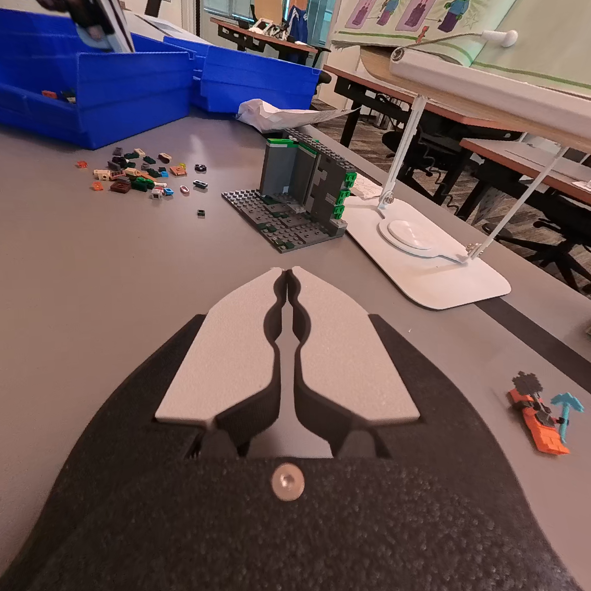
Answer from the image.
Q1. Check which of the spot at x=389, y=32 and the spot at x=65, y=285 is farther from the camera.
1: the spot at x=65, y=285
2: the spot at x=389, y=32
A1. 2

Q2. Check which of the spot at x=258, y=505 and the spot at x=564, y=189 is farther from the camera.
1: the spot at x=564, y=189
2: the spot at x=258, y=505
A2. 1

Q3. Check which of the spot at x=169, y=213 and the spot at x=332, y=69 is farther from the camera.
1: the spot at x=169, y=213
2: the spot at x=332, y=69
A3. 2

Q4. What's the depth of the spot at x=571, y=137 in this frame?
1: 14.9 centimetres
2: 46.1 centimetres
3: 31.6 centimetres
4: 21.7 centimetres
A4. 4

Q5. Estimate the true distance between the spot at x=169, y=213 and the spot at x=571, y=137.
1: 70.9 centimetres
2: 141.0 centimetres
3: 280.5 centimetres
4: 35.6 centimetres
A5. 4

